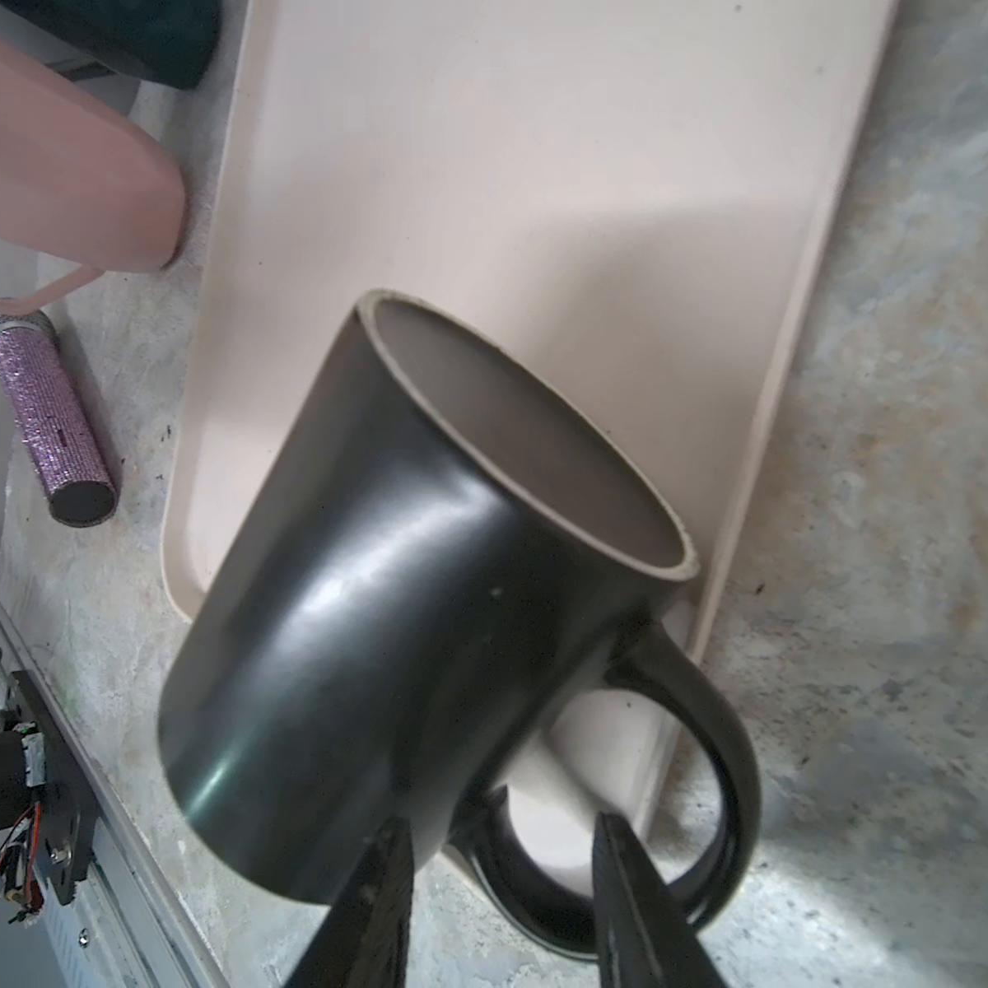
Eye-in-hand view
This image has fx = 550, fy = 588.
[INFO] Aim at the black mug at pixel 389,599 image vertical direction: up
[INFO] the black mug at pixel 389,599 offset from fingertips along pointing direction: 1 cm
